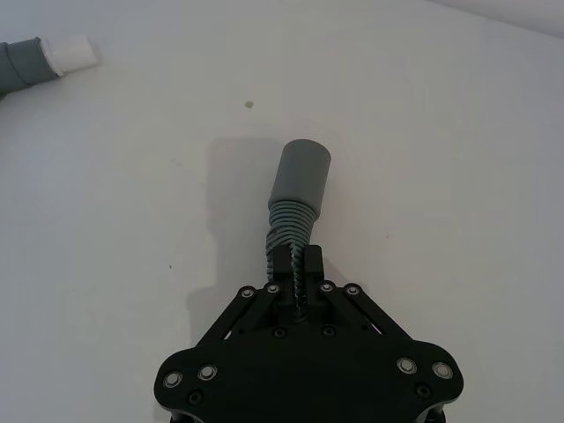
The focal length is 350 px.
Q1. What's the spatial distance between the surface at [182, 207] and the surface at [5, 141]?
A1. approx. 11.3 cm

Q2. How distant is the surface at [268, 174] from the surface at [279, 81]?
A2. approx. 6.8 cm

Q3. How far does the surface at [80, 152] lie from the point of view of this shot?
A3. approx. 19.6 cm

Q4. How far back from the lens is the surface at [93, 80]?
A4. approx. 21.7 cm

